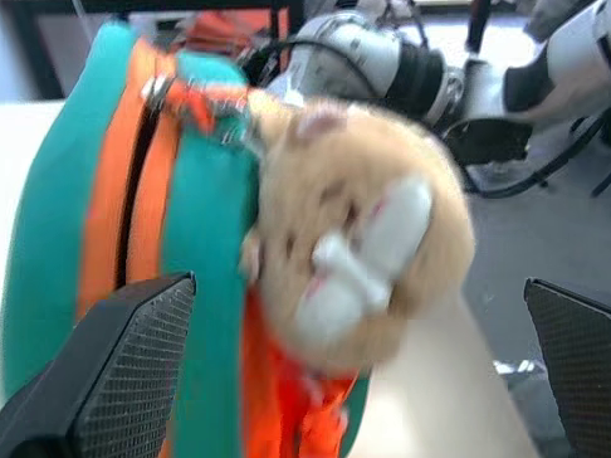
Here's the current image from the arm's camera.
**Taking min over x of the image's centre point and the backpack near (138, 193), which would be picked, the object or the centre?
A) the object
B) the centre**
A

**If the backpack near (138, 193) were shoved to the right across the picture, would it head toward the edge or the middle?
A) the edge
B) the middle**
B

